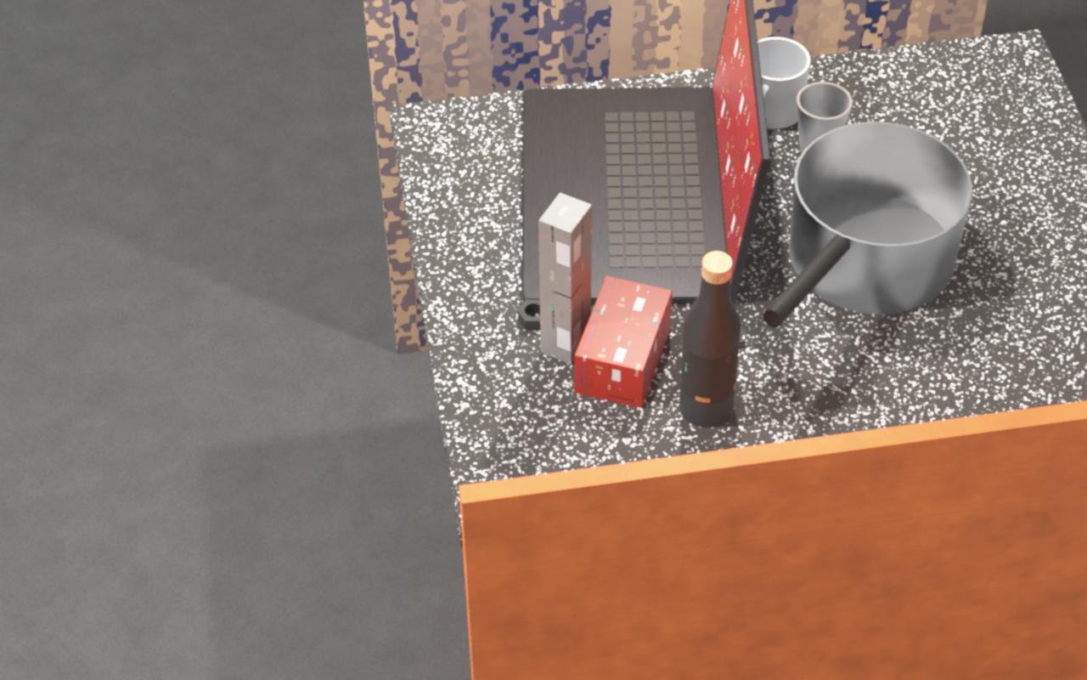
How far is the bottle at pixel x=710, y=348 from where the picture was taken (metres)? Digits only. 2.17
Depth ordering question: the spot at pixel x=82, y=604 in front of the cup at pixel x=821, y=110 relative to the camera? no
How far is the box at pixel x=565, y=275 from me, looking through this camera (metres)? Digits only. 2.23
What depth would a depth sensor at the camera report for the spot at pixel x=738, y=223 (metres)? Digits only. 2.35
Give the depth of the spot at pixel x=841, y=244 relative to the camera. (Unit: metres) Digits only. 2.29
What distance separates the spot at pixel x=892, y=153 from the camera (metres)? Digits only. 2.45
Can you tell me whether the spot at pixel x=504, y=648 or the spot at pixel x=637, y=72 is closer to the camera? spot at pixel x=504, y=648
